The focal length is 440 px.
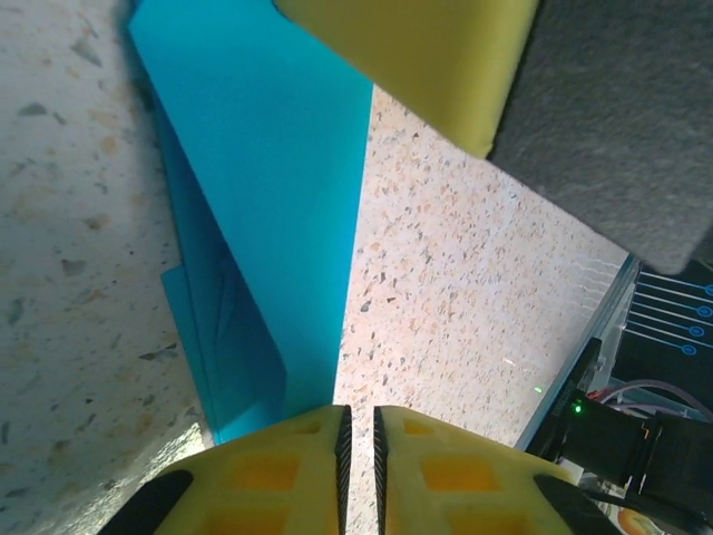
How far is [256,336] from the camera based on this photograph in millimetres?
94

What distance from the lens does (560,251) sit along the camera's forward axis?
26.8cm

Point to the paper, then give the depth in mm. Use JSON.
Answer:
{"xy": [267, 201], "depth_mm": 83}

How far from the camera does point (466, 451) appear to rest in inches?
2.74

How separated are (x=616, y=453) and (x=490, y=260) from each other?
11.68 inches

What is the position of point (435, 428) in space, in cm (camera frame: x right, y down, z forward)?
(1.4, 2.9, 7.7)

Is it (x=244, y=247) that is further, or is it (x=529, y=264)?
(x=529, y=264)

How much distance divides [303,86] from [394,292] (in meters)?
0.071

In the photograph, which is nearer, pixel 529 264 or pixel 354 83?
pixel 354 83

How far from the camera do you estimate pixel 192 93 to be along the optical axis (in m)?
0.067

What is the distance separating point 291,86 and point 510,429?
11.57 inches

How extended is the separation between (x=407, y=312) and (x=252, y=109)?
8.8 centimetres

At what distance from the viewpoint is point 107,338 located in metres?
0.070

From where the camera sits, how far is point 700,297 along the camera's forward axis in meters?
0.586

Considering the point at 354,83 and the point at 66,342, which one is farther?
the point at 354,83

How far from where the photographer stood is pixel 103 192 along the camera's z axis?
6.4 cm

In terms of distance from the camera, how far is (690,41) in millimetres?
41

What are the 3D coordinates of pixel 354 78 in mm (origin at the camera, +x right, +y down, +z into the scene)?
(0, -39, 89)
